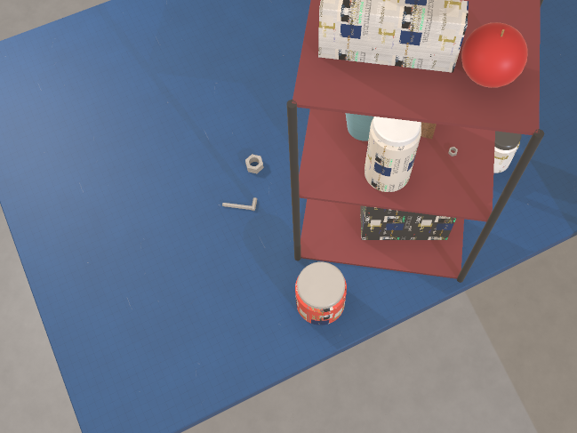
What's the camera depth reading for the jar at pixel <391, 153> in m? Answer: 1.01 m
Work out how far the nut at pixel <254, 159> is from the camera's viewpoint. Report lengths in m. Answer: 1.44 m
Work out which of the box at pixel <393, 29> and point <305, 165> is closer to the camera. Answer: the box at pixel <393, 29>
